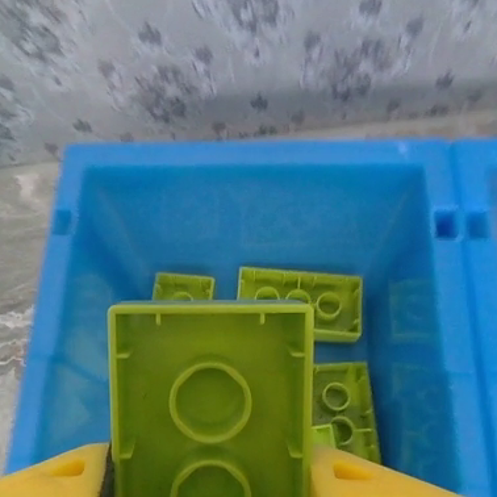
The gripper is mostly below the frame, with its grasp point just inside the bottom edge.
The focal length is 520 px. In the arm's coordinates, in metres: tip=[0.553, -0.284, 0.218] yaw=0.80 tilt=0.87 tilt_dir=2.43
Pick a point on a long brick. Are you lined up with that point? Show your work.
Long brick: pixel (212, 399)
Spot straight below the gripper: (208, 476)
Error right in the image ≈ 0.002 m
Error up in the image ≈ 0.011 m
Image right, in the arm's axes = (cos(yaw), sin(yaw)) = (cos(0.80), sin(0.80)) = (0.697, 0.717)
Image up, in the arm's axes = (-sin(yaw), cos(yaw)) = (-0.717, 0.697)
Move = error right × image right + error up × image up = 0.002 × (0.697, 0.717) + 0.011 × (-0.717, 0.697) = (-0.006, 0.009) m
Target = tip + move = (0.553, -0.284) + (-0.006, 0.009) = (0.547, -0.275) m
Length of the move = √((-0.006)² + 0.009²) = 0.011 m
Lined up (within 0.02 m)? 0.011 < 0.02, so yes
